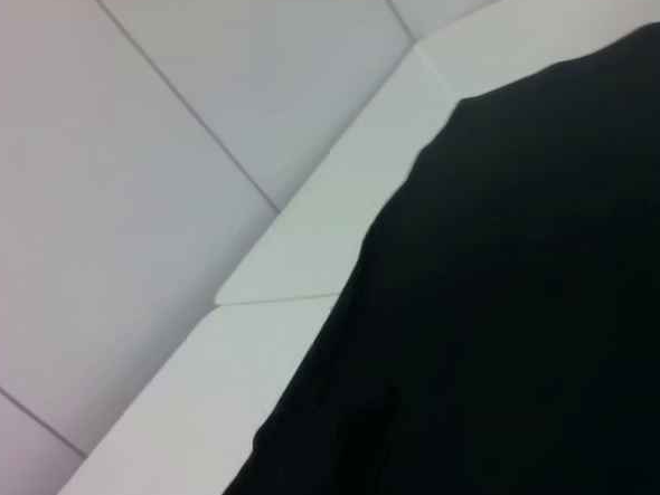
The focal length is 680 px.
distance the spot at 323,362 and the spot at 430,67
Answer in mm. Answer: 579 mm
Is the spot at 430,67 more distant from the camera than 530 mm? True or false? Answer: true
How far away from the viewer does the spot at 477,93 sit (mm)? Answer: 792 mm
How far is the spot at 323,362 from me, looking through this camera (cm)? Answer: 55 cm
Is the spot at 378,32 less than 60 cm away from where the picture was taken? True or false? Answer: false
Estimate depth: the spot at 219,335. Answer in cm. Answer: 76 cm
